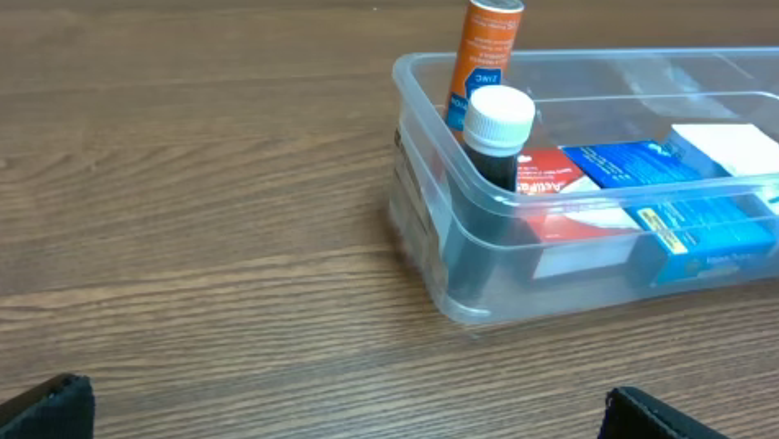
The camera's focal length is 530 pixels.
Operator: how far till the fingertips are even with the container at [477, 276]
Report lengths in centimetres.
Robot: 14.9 centimetres forward.
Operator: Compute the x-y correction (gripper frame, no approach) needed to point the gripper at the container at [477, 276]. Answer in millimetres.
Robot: Move 64 millimetres to the right and 67 millimetres down.
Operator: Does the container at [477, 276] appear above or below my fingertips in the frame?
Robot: In the frame, the container at [477, 276] is above the fingertips.
